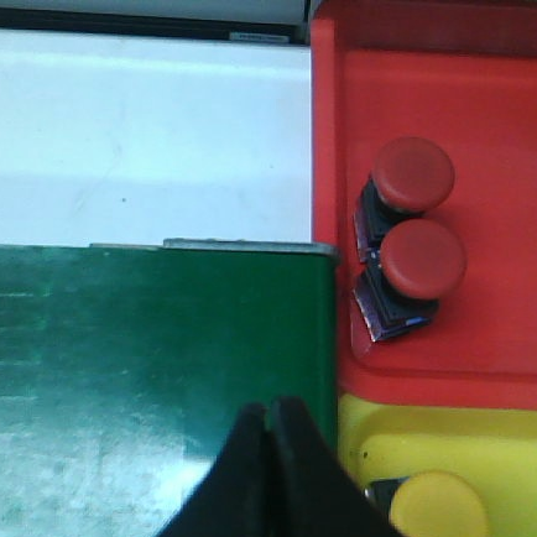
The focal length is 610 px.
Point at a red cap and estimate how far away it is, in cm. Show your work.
Position in the image: (412, 173)
Edges: (371, 174), (453, 174)
Apparent span = 453 - 371 = 82 px
True span ≈ 3.8 cm
Distance = focal length × true span / apparent span = 610 × 3.8 / 82 = 28.3 cm
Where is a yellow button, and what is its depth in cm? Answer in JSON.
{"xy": [437, 507], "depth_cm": 23.1}
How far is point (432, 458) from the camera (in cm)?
31.0
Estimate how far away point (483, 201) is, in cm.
36.4
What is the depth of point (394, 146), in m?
0.287
